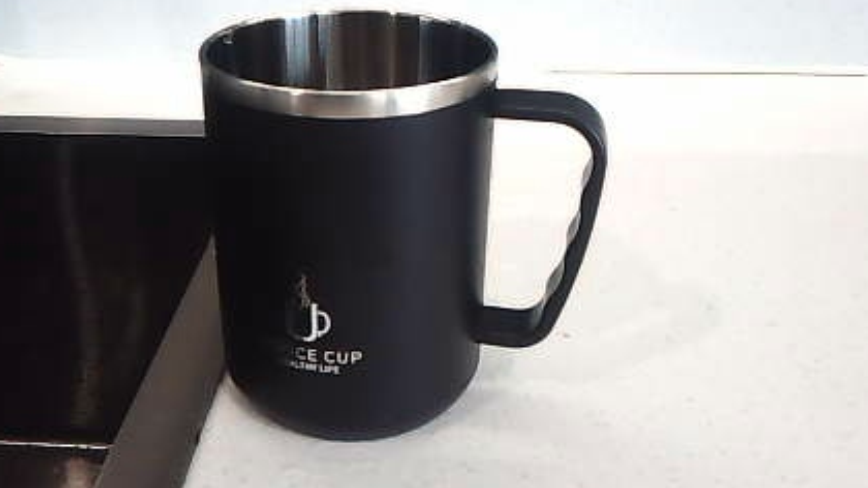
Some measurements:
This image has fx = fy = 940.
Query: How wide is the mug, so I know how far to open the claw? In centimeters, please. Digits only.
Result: 10.6
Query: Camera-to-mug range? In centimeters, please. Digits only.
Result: 22.7
